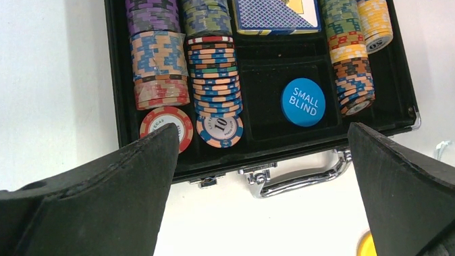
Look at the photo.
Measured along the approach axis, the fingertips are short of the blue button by 103 millimeters.
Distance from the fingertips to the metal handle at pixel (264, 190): 136 millimeters.
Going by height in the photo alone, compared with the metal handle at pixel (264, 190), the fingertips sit higher.
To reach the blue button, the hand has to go right.
